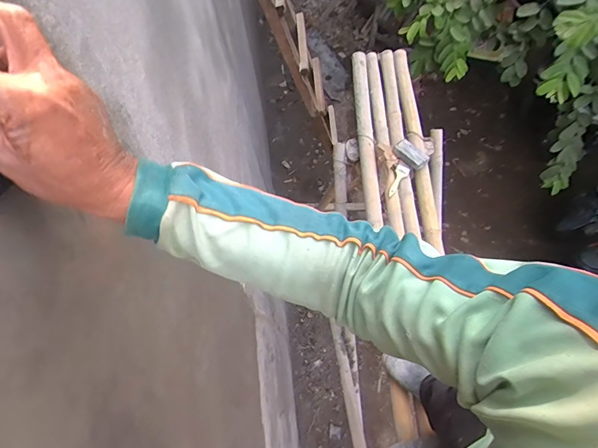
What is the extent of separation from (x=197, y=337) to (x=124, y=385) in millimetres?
329

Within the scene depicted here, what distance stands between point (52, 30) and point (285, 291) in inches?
15.15

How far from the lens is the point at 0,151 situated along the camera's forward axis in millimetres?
250

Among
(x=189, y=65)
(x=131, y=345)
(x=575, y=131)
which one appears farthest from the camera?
(x=575, y=131)

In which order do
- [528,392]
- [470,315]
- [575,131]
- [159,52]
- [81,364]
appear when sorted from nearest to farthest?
1. [528,392]
2. [470,315]
3. [81,364]
4. [159,52]
5. [575,131]

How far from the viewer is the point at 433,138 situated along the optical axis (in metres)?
1.741

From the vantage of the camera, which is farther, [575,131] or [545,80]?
[575,131]

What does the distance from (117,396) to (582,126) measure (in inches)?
96.26

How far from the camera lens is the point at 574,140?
210.3 cm

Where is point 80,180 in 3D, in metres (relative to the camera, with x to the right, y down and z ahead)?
(-0.156, -0.031, 0.271)

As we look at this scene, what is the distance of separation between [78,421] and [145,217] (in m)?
0.241

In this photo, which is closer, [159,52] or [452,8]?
[159,52]

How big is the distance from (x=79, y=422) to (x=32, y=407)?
7.1 centimetres

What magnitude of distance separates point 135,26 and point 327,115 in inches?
91.44

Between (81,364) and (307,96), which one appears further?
(307,96)

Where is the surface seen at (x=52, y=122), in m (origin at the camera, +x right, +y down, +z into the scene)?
(-0.161, -0.066, 0.248)

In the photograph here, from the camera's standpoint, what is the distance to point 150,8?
2.506 ft

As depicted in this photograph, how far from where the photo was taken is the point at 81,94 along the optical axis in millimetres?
275

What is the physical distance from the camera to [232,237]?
0.319 metres

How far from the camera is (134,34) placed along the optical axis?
0.652m

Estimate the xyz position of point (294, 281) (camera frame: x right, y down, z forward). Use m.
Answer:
(-0.004, 0.051, 0.337)

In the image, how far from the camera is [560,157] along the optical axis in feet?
6.854

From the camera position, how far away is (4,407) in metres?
0.298
